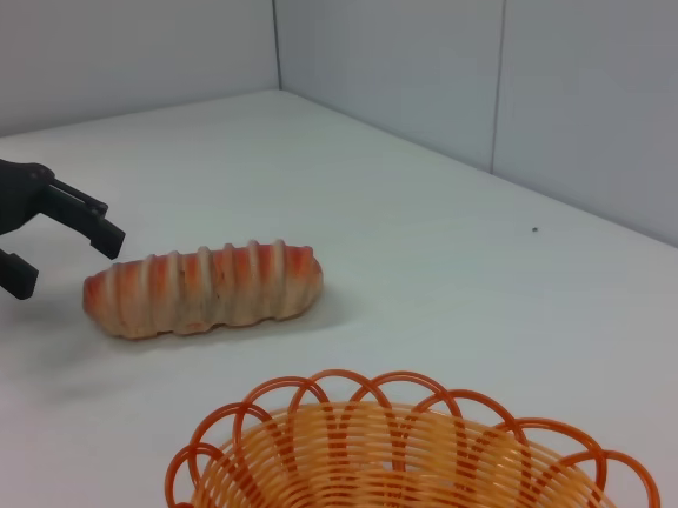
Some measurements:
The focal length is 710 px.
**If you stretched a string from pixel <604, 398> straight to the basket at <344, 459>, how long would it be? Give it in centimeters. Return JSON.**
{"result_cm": 14.7}

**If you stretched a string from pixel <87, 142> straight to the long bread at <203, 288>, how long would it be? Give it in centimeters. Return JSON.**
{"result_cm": 44.0}

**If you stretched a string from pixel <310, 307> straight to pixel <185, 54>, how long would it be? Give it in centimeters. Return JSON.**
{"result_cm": 55.4}

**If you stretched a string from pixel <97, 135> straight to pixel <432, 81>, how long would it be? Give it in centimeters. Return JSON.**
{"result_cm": 38.1}

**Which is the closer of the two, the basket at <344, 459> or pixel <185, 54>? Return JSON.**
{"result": "basket at <344, 459>"}

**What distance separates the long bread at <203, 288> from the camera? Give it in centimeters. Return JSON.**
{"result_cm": 41.8}

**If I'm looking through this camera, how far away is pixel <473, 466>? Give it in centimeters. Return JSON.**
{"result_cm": 30.3}

